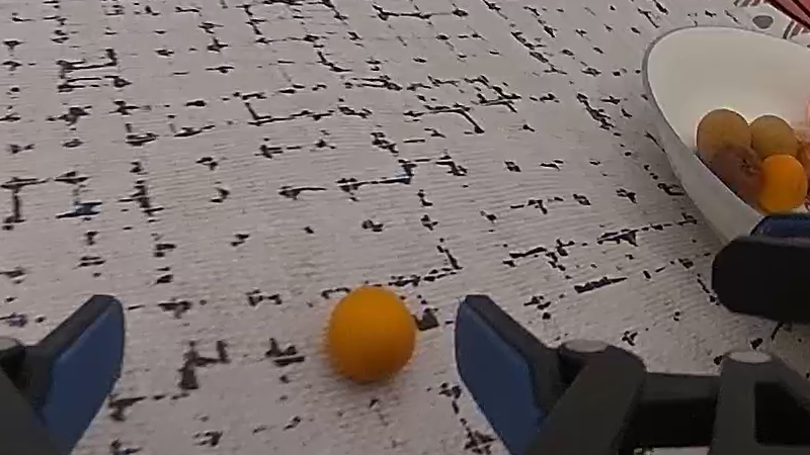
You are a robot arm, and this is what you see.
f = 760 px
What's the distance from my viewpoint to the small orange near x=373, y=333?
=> Approximately 18.5 centimeters
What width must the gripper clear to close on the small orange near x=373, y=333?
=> Approximately 2.4 centimeters
